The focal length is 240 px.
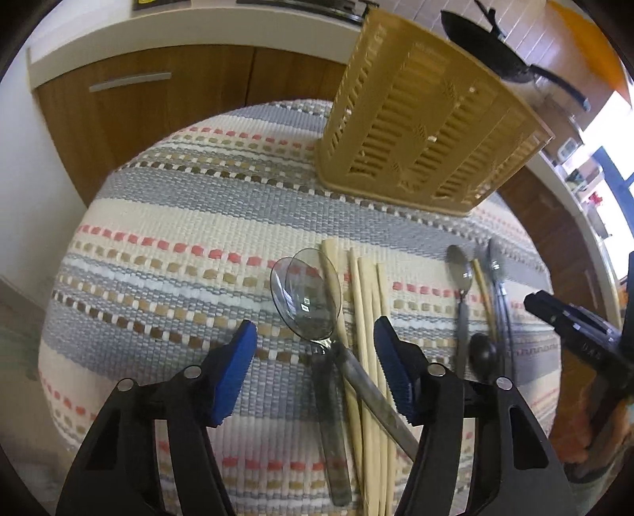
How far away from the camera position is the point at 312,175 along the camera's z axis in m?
0.198

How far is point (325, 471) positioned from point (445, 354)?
0.400ft

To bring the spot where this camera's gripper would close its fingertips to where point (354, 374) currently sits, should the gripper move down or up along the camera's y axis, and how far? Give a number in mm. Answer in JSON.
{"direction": "down", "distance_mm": 32}

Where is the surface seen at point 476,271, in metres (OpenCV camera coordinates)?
(0.160, 0.008, 0.208)

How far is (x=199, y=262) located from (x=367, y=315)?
0.114 m

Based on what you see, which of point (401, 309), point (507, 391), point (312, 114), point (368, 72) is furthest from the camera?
point (312, 114)

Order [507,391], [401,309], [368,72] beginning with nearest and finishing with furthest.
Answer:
[507,391] < [368,72] < [401,309]

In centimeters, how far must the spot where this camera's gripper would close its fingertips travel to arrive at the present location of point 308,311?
1.6

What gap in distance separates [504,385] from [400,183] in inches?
6.69

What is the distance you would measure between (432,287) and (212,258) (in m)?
0.168

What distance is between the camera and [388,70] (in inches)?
3.98

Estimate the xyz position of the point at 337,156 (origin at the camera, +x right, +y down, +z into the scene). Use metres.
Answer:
(0.015, -0.079, 0.170)

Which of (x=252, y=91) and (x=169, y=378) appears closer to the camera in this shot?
(x=169, y=378)

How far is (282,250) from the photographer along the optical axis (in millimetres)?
162

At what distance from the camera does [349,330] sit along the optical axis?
0.152 m

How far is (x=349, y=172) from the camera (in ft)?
0.598

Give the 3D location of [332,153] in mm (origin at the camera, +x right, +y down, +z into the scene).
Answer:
(11, -83, 171)

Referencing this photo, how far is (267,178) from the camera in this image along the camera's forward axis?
184 millimetres

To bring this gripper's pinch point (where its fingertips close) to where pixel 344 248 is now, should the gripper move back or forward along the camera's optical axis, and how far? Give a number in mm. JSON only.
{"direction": "forward", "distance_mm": 46}

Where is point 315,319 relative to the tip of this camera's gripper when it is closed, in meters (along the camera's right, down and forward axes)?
(-0.001, -0.001, 0.013)

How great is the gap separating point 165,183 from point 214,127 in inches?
3.23

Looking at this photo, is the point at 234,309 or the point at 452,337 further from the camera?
the point at 452,337

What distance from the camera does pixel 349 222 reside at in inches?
7.37

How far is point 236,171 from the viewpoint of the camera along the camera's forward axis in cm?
18.0

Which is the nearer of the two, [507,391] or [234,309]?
[507,391]

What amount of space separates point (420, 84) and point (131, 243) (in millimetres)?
211

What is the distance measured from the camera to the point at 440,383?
2.62 inches
